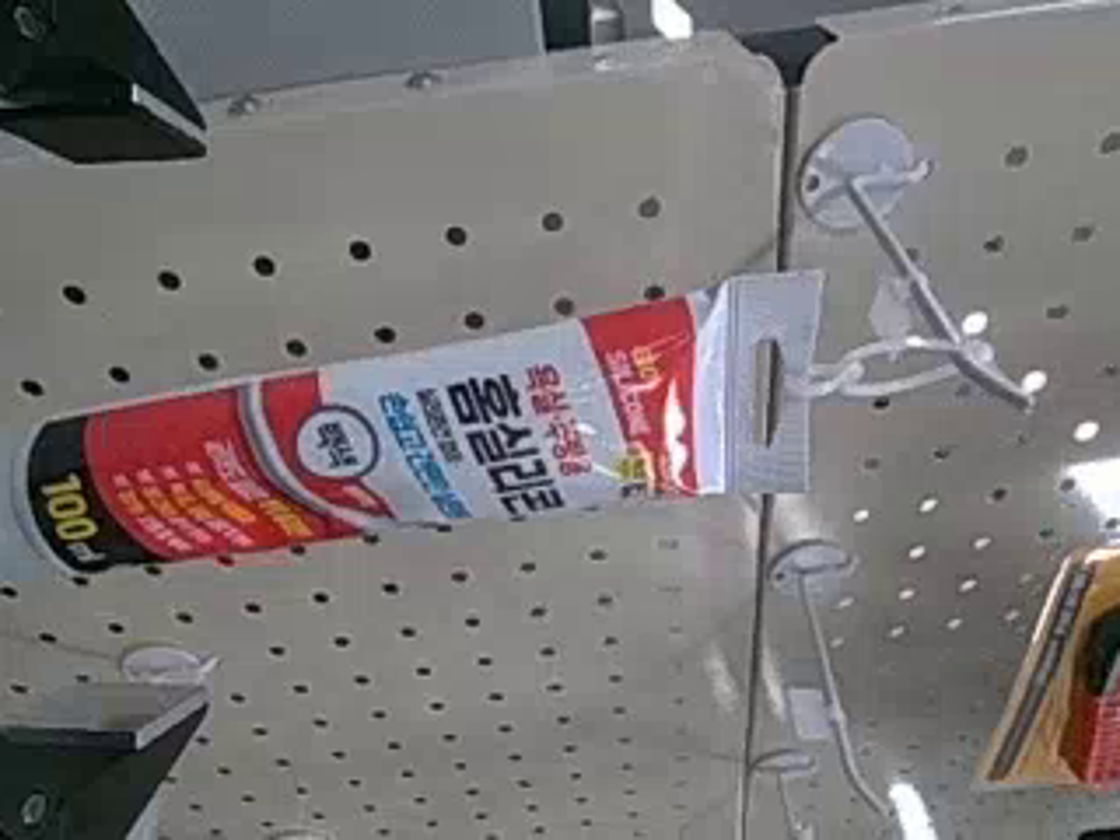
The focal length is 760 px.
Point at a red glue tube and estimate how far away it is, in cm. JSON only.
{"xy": [572, 414], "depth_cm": 14.4}
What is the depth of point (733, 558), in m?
0.323
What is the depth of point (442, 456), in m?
0.145
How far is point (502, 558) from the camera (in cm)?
30.9
